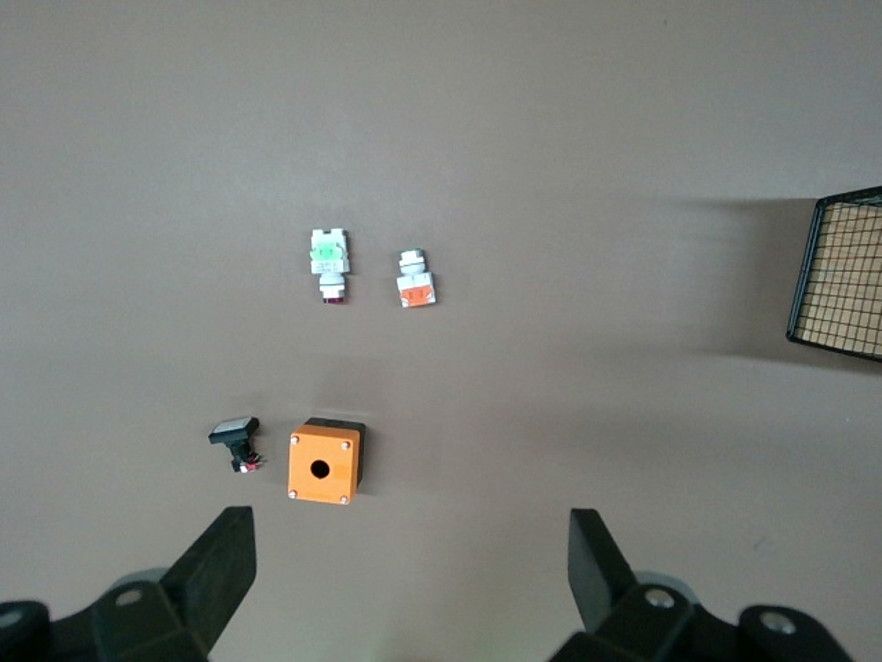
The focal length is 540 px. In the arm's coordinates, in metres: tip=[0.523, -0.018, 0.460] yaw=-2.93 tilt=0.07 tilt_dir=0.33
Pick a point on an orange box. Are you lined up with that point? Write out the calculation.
Orange box: pixel (325, 454)
Going straight down, the gripper lands at: (465, 351)
Gap right in the picture ≈ -0.155 m
Gap up in the picture ≈ -0.106 m
Picture right, in the arm's axes = (cos(yaw), sin(yaw)) = (cos(-2.93), sin(-2.93)) = (-0.978, -0.210)
Picture up, in the arm's axes = (-sin(yaw), cos(yaw)) = (0.210, -0.978)
Move = gap right × picture right + gap up × picture up = -0.155 × (-0.978, -0.210) + (-0.106) × (0.210, -0.978) = (0.129, 0.136) m
Goal = tip + move = (0.523, -0.018) + (0.129, 0.136) = (0.652, 0.118) m
Length of the move = √(0.129² + 0.136²) = 0.187 m
Lined up (within 0.02 m)? 0.187 ≥ 0.02, so no
